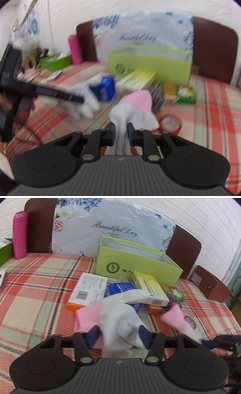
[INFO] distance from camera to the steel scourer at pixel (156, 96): 231 millimetres
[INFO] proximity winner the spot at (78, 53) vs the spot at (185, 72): the spot at (185, 72)
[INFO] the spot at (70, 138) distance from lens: 78 millimetres
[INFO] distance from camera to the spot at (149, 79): 290 millimetres
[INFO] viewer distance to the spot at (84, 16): 520 millimetres
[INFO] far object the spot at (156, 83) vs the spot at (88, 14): the spot at (88, 14)
